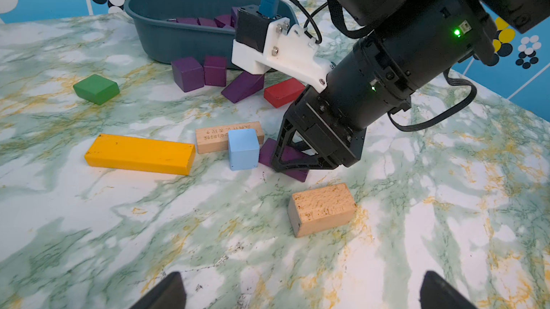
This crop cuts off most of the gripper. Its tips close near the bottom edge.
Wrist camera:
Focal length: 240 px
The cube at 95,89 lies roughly 32.3 centimetres from the fingertips.
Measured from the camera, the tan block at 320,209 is 22.6 centimetres away.
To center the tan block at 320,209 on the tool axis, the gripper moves 2.2 centimetres to the right and 6.2 centimetres down.
